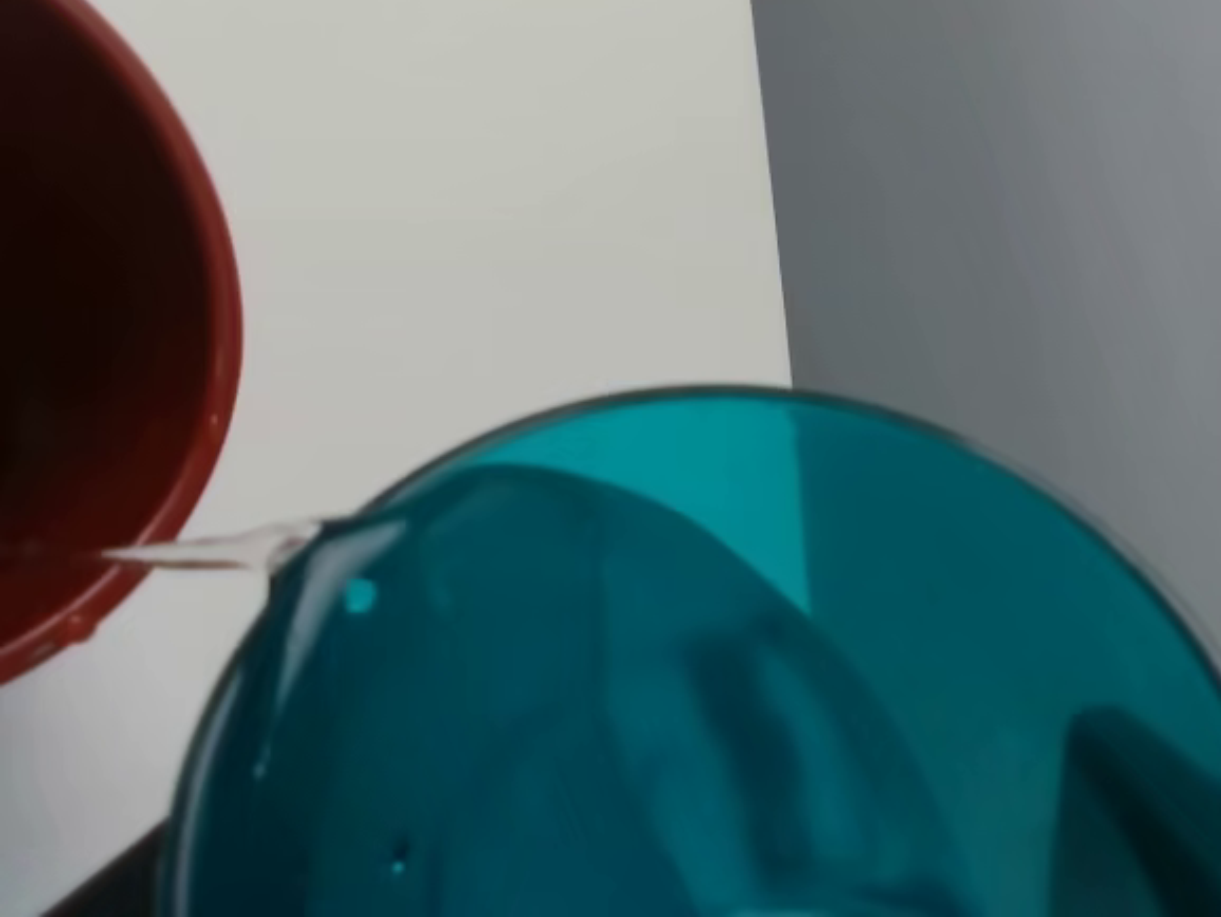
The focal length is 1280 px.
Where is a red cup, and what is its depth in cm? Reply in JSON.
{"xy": [119, 284], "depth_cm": 16.1}
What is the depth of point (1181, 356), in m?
0.416
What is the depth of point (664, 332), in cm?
33.9
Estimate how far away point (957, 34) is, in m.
0.450
